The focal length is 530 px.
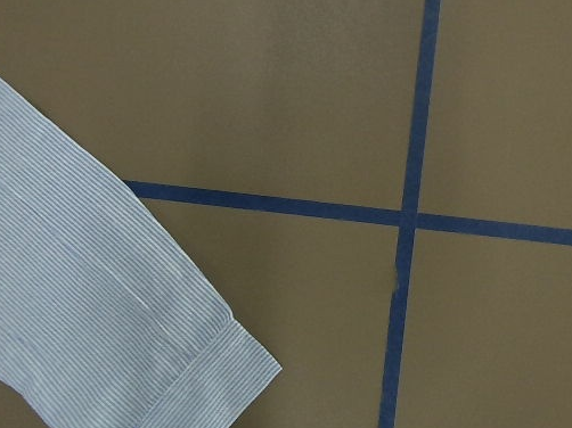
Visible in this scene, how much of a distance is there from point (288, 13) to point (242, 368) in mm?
227

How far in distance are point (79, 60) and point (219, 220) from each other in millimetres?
137

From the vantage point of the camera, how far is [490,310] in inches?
12.83

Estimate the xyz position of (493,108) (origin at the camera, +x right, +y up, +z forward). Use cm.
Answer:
(13.0, 6.6, 33.2)

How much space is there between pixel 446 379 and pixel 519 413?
4.9 cm

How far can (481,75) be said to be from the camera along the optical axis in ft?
1.095

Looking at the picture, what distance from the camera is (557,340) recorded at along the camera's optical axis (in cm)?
32.4

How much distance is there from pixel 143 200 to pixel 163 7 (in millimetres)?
125

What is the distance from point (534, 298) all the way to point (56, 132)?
0.319 metres

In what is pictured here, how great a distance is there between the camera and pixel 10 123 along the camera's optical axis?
1.108ft

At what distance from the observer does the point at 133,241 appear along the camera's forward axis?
0.331m

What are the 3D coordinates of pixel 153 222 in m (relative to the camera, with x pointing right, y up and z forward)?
(-0.084, -0.005, 0.333)

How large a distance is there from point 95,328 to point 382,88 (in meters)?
0.236

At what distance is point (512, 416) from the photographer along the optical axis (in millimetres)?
322

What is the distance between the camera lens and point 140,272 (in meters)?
0.330

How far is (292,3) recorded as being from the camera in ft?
1.112

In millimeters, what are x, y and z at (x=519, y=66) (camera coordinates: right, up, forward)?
(146, 93, 334)

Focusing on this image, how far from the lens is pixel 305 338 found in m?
0.327
